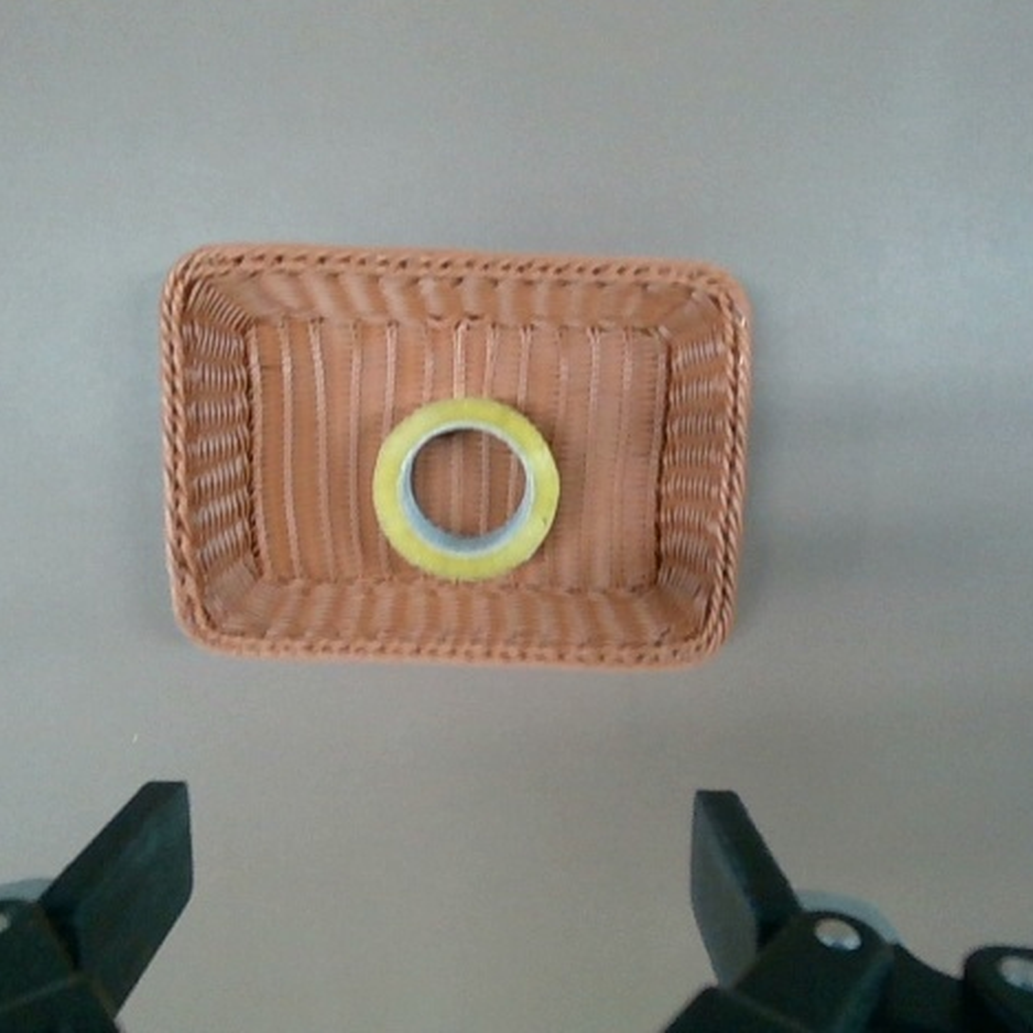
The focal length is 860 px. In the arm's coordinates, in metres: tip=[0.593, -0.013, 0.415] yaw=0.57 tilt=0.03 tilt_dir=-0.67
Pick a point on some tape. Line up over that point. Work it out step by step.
Tape: at (459, 558)
Going straight down, the gripper lands at: (476, 533)
Offset right in the picture: about -0.011 m
Offset up in the picture: about -0.011 m
Picture right, in the arm's axes = (cos(yaw), sin(yaw)) = (cos(0.57), sin(0.57)) = (0.842, 0.540)
Picture up, in the arm's axes = (-sin(yaw), cos(yaw)) = (-0.540, 0.842)
Move = offset right * picture right + offset up * picture up = -0.011 * (0.842, 0.540) + (-0.011) * (-0.540, 0.842) = (-0.003, -0.015) m
New position = tip + move = (0.593, -0.013) + (-0.003, -0.015) = (0.590, -0.028) m
Distance to move = sqrt((-0.003)^2 + (-0.015)^2) = 0.015 m
Lined up before the move (within 0.02 m)? 0.015 < 0.02, so yes
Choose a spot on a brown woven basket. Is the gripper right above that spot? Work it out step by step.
Brown woven basket: at (302, 351)
Going straight down, the gripper lands at: (476, 533)
Offset right in the picture: about -0.111 m
Offset up in the picture: about 0.123 m
Picture right, in the arm's axes = (cos(yaw), sin(yaw)) = (cos(0.57), sin(0.57)) = (0.842, 0.540)
Picture up, in the arm's axes = (-sin(yaw), cos(yaw)) = (-0.540, 0.842)
Move = offset right * picture right + offset up * picture up = -0.111 * (0.842, 0.540) + 0.123 * (-0.540, 0.842) = (-0.160, 0.044) m
New position = tip + move = (0.593, -0.013) + (-0.160, 0.044) = (0.433, 0.031) m
Distance to move = sqrt((-0.160)^2 + 0.044^2) = 0.166 m
Lined up (within 0.02 m)? 0.166 >= 0.02, so no
